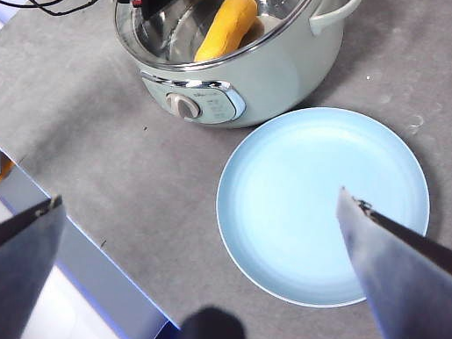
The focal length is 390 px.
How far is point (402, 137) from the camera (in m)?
0.407
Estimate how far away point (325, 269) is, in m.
0.370
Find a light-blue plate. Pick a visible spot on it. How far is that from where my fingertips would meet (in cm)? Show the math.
Where the fingertips would meet: pixel (204, 205), depth: about 13.4 cm
Light-blue plate: pixel (283, 176), depth: about 42.9 cm
Ahead = object depth - fingertip depth = 42.9 - 13.4 = 29.5 cm
Right of the fingertips: about 8.4 cm
Down from the fingertips: about 2.6 cm
Total distance = sqrt(ahead^2 + right^2 + down^2) = sqrt(29.5^2 + 8.4^2 + 2.6^2) = 30.8 cm
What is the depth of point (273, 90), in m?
0.409
